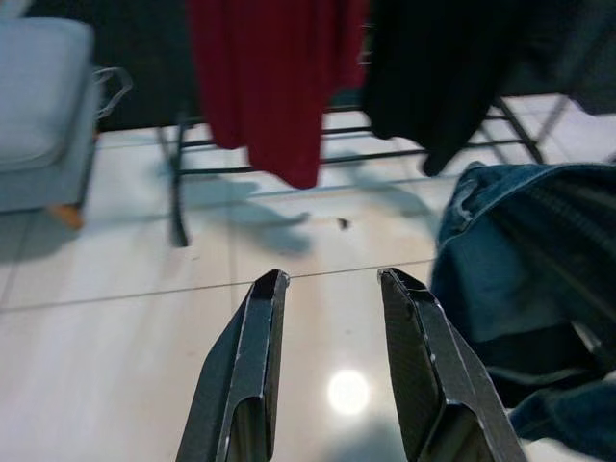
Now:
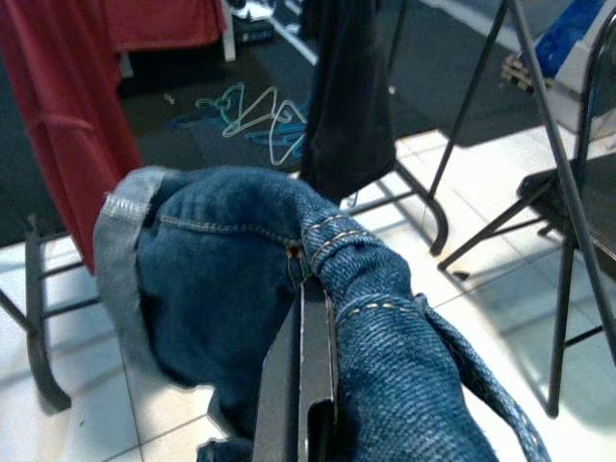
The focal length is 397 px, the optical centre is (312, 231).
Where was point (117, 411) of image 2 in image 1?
[221, 257]
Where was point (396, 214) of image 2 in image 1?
[495, 161]
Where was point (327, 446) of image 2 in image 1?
on the gripper
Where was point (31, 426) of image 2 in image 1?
[162, 251]
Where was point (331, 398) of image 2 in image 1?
on the gripper
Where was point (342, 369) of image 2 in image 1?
on the gripper
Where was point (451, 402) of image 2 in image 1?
on the gripper
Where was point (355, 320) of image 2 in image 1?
on the gripper
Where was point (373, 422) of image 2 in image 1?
on the gripper
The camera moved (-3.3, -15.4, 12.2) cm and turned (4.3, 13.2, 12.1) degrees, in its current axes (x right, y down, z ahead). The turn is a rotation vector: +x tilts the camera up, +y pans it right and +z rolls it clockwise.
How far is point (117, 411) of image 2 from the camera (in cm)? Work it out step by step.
Same point in image 1: (221, 257)
Lens distortion: small
Without the rotation = (221, 257) rotated by (-4.3, -13.2, -12.1) degrees = (128, 321)
Parallax in y = 321 - 411 = -90 px
Pixels from centre = 321 - 231 = 90 px
Depth = (focal length * move down - pixels from centre * move ahead) / parallax = (397 * (-15.4) - 90 * 12.2) / (-90) = (-6113.8 - 1098) / (-90) = -7211.8 / (-90) = 80.1 cm
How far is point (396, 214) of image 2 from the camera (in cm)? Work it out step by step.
Same point in image 1: (495, 161)
Lens distortion: small
Without the rotation = (495, 161) rotated by (-4.3, -13.2, -12.1) degrees = (378, 170)
Parallax in y = 170 - 214 = -44 px
Pixels from centre = 170 - 231 = -61 px
Depth = (focal length * move down - pixels from centre * move ahead) / parallax = (397 * (-15.4) - (-61) * 12.2) / (-44) = (-6113.8 - (-744.2)) / (-44) = -5369.6 / (-44) = 122.0 cm
